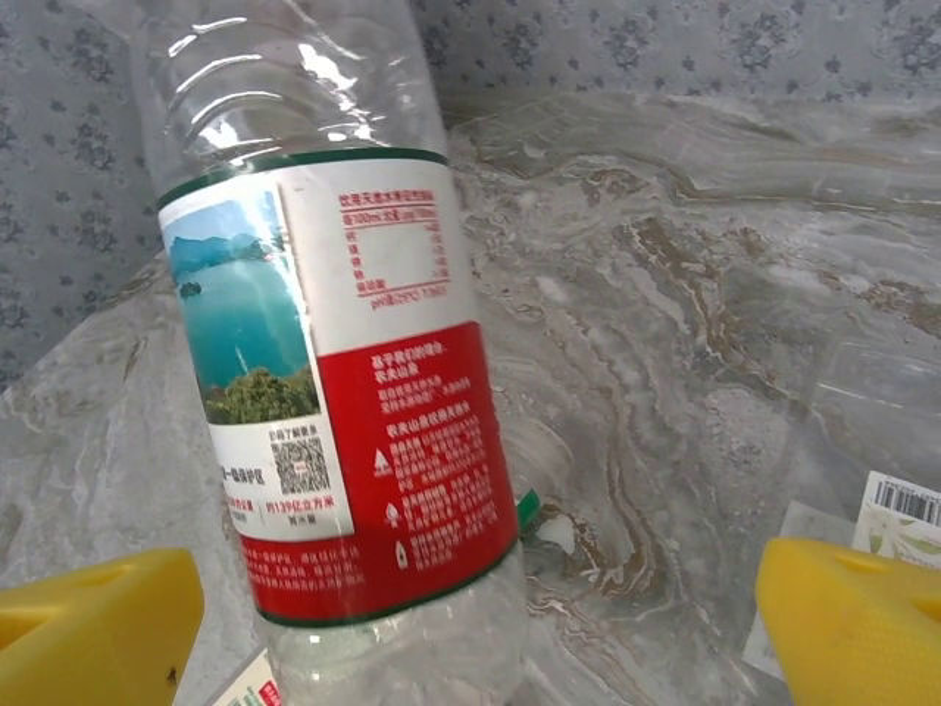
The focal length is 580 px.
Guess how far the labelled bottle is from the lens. That's 0.096m.
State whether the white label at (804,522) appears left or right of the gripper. Right, as far as I can tell.
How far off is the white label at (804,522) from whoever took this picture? I'd say 0.269m.
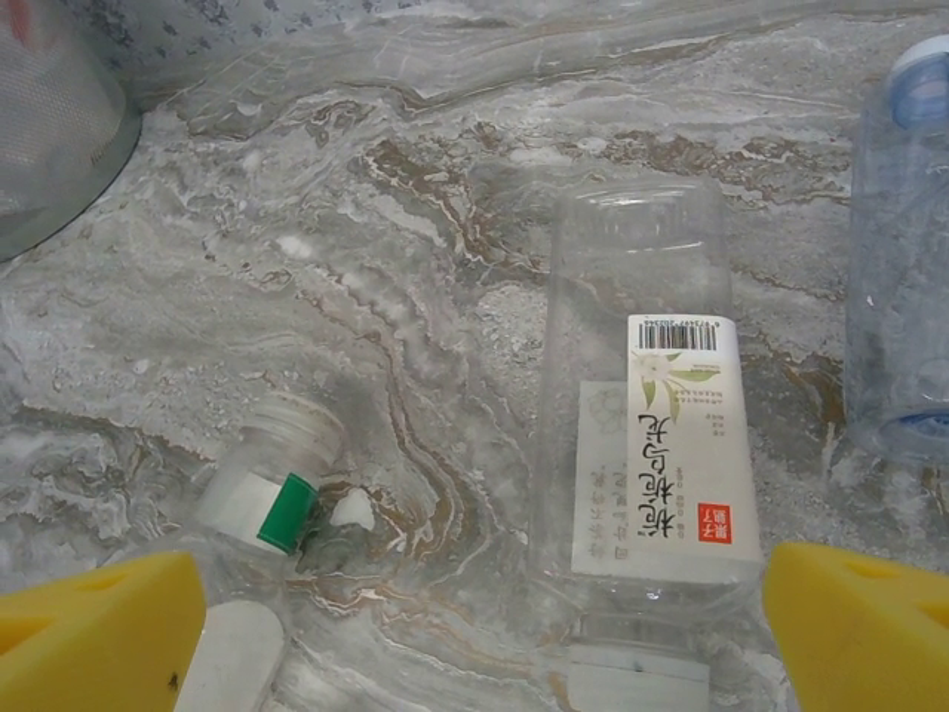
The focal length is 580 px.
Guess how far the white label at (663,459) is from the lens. That's 0.177m.
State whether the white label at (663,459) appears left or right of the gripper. Right, as far as I can tell.
